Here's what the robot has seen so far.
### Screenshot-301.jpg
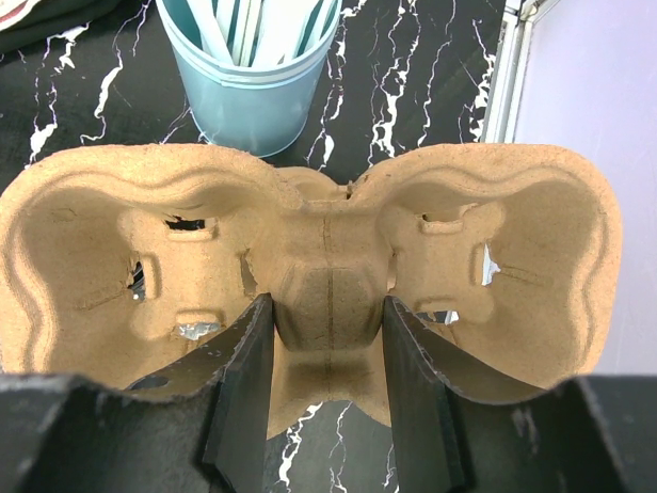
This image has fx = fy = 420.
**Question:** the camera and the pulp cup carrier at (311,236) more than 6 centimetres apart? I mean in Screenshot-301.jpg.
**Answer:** Yes

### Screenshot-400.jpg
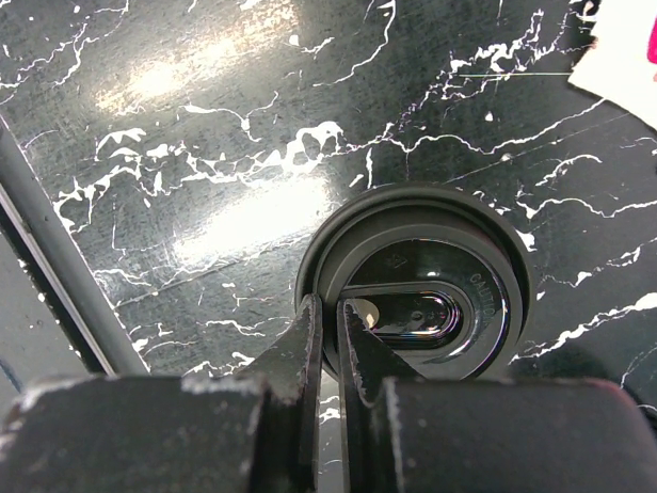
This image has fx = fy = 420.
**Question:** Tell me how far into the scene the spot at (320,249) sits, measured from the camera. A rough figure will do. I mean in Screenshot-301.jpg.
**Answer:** 14 centimetres

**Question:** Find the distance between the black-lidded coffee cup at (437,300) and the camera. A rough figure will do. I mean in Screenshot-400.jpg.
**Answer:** 14 centimetres

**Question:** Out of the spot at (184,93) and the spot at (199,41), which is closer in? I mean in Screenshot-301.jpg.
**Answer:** The spot at (199,41)

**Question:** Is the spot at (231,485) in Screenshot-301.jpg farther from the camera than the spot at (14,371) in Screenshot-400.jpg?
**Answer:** No

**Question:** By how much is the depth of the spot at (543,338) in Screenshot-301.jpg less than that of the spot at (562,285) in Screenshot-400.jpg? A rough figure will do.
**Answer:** 11 centimetres

